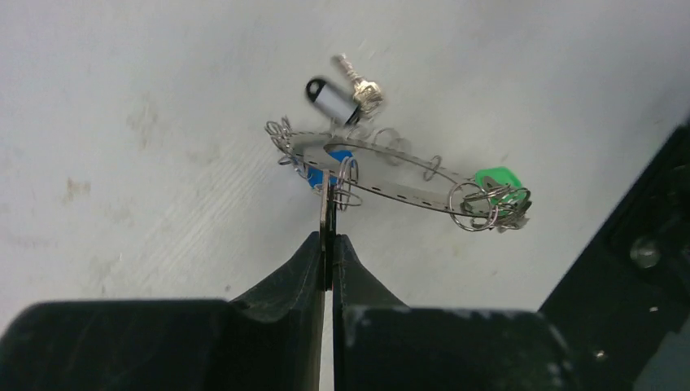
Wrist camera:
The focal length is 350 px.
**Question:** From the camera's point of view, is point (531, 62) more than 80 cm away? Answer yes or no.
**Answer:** no

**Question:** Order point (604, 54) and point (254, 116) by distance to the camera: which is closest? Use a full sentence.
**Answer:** Between point (604, 54) and point (254, 116), the lens is nearest to point (254, 116).

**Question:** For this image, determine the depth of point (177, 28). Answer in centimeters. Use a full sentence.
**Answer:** From the viewpoint of this photo, point (177, 28) is 25.8 cm away.

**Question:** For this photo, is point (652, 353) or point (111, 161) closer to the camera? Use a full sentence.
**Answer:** In this photo, of point (652, 353) and point (111, 161), the one closer to the camera is point (111, 161).

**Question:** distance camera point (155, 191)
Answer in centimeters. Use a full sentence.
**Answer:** Measured from the camera, point (155, 191) is 25.6 cm away.

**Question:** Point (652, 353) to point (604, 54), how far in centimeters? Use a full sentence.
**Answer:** distance from point (652, 353) to point (604, 54) is roughly 29.3 cm

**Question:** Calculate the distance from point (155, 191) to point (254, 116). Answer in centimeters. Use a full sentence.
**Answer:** Going straight from point (155, 191) to point (254, 116) covers 9.1 cm.

